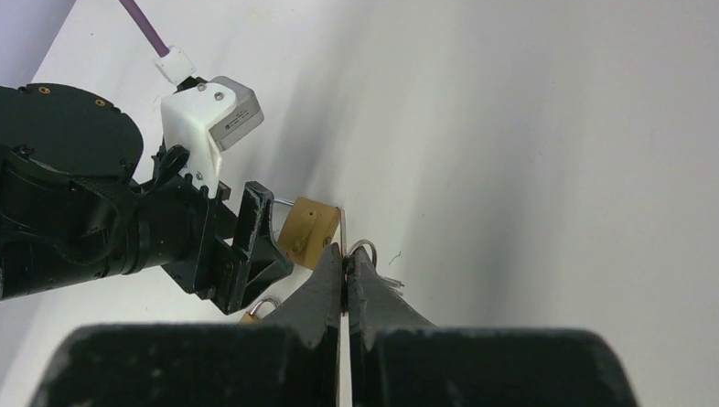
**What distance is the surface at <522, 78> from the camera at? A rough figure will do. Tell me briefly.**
40 cm or so.

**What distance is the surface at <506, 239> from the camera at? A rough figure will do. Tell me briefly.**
35 cm or so.

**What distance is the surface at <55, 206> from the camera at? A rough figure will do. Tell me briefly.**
20 cm or so.

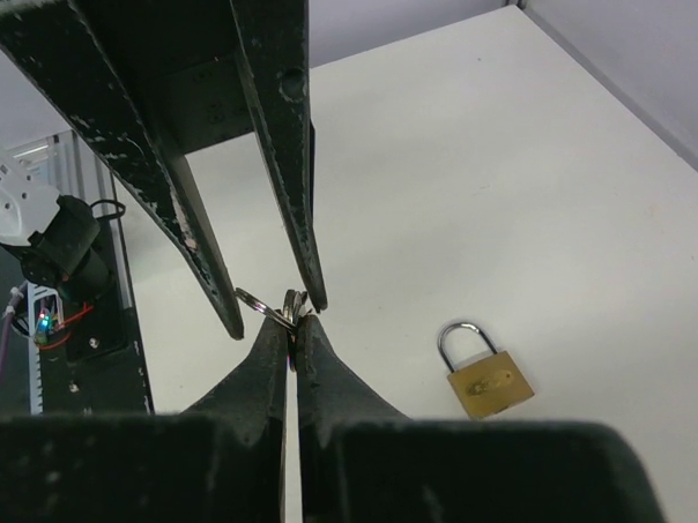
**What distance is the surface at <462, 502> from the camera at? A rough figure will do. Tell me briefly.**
3 cm or so.

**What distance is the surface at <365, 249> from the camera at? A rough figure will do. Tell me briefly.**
61 cm or so.

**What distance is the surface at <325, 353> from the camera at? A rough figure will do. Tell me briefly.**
11 cm or so.

